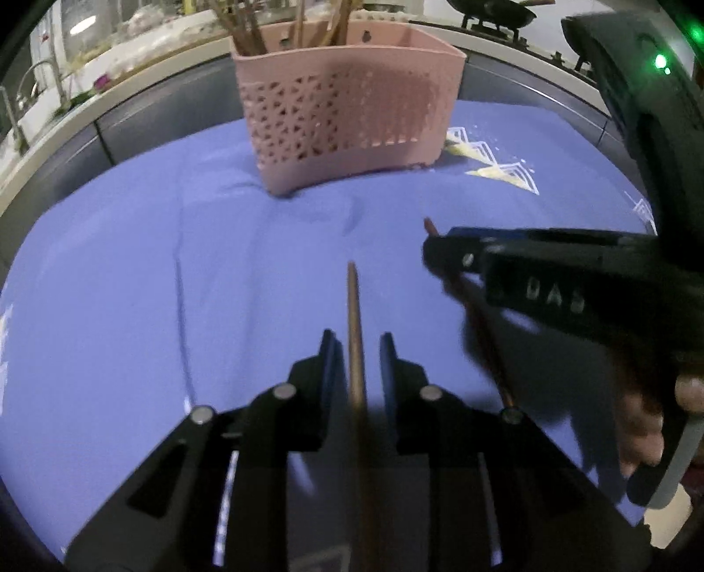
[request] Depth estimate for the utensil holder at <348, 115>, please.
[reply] 157 mm
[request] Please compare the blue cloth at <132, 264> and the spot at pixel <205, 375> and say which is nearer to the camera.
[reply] the spot at pixel <205, 375>
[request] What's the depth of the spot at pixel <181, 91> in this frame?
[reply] 395 mm
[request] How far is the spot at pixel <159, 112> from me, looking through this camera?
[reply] 387 mm
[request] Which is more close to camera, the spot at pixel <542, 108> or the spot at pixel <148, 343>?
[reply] the spot at pixel <148, 343>
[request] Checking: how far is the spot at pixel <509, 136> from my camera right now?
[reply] 292 mm
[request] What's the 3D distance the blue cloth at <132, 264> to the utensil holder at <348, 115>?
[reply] 188 mm
